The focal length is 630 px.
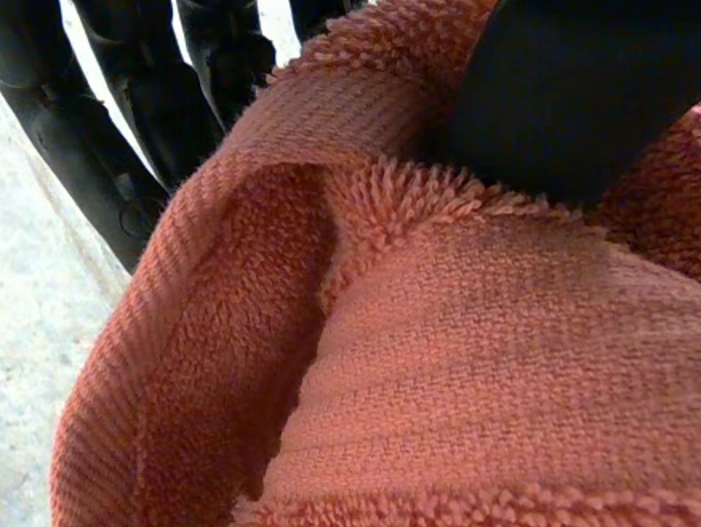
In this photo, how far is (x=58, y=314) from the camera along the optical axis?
0.614m

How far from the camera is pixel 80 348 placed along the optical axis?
2.000 ft

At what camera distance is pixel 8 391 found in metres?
0.579

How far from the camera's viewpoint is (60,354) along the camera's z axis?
0.603 meters

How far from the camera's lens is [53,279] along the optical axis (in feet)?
2.042

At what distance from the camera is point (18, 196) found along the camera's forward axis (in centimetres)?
63.6

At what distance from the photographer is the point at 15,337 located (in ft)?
1.951

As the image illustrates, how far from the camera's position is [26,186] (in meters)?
0.642
